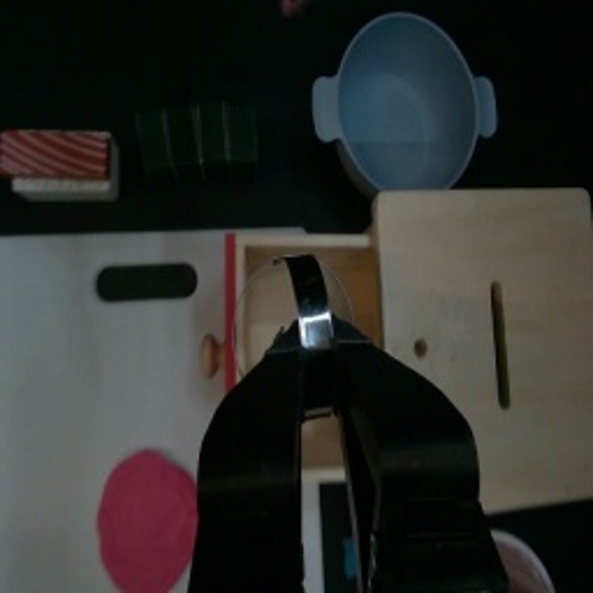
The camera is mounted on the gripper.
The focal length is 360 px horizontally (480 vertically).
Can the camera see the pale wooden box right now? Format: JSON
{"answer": true}
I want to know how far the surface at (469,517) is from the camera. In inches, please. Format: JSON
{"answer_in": 2.7}
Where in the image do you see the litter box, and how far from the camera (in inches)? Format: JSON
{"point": null, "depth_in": null}
